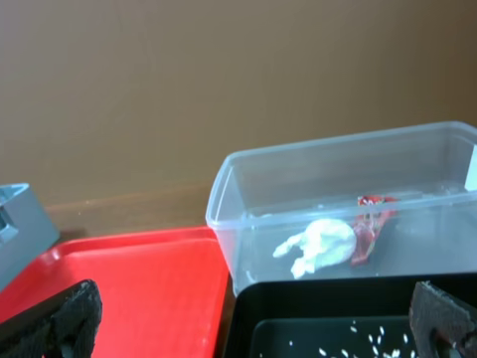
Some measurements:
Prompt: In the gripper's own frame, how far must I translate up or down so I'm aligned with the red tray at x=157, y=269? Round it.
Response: Down: 0.21m.

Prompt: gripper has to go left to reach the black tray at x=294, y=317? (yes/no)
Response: No.

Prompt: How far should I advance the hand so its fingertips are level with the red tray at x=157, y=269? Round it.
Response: 0.26m.

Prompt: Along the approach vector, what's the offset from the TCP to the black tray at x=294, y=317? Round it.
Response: 0.15m.

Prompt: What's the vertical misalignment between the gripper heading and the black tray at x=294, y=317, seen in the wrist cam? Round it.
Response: Down: 0.18m.

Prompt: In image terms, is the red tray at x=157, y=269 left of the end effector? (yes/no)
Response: Yes.

